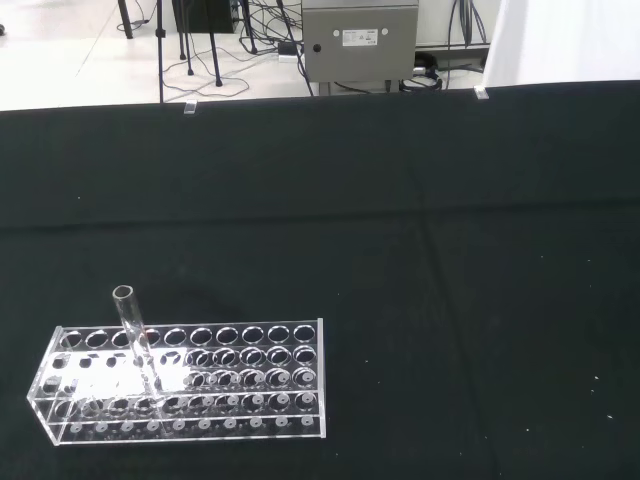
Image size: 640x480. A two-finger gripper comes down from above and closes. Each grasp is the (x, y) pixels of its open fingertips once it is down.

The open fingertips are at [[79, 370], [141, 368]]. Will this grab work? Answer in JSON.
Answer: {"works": false, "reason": "too_narrow"}

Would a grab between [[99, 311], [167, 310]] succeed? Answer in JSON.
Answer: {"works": true}

